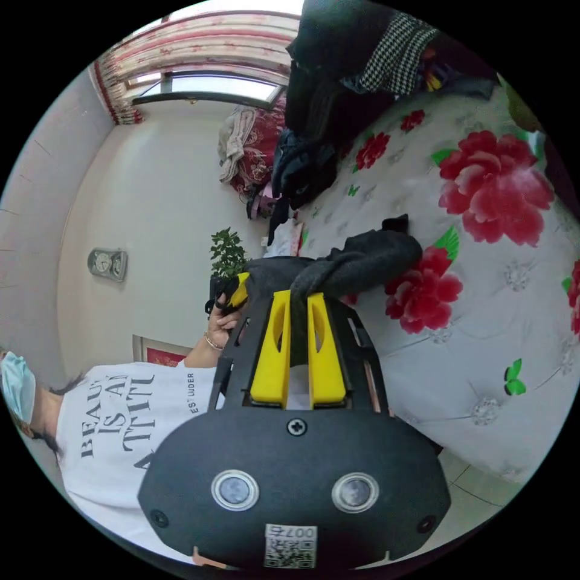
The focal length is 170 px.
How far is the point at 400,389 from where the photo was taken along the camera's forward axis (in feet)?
0.662

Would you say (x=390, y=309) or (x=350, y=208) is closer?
(x=390, y=309)

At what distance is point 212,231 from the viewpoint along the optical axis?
145.1cm

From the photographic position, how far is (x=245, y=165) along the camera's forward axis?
1.093 meters

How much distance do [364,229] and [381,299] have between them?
0.185m

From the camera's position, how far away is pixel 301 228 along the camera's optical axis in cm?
77.4

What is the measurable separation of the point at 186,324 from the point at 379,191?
1.783m

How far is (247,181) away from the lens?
1231 millimetres

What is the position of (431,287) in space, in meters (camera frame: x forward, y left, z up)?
(0.199, -0.205, 0.012)

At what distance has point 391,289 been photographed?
0.893 ft

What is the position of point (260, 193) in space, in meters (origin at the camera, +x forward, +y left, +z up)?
(1.240, 0.251, 0.839)

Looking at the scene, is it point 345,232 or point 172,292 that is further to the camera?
point 172,292

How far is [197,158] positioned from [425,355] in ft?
7.137

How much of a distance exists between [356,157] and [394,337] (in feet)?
1.877

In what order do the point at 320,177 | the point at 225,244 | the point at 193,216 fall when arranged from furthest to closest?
1. the point at 193,216
2. the point at 225,244
3. the point at 320,177

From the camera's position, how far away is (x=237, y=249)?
1.116 meters

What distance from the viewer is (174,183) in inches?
48.56

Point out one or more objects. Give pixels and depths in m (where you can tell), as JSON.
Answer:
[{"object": "wall clock", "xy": [107, 264]}, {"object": "potted plant", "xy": [228, 254], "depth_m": 1.141}]
